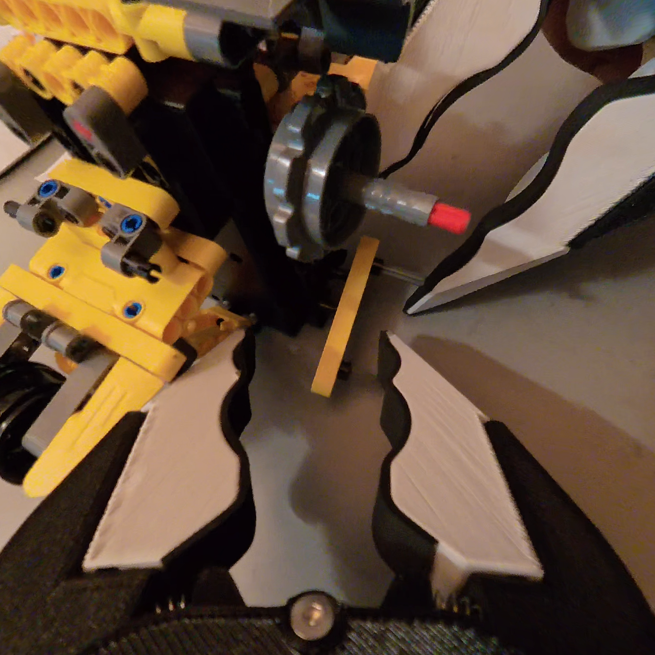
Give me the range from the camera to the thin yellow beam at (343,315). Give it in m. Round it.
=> Roughly 0.15 m from the viewpoint.
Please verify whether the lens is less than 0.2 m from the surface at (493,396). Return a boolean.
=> True
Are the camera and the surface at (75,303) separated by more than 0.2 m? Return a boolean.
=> False
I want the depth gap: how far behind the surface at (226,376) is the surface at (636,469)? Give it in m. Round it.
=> 0.03 m behind.
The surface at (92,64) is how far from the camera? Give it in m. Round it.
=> Roughly 0.08 m.
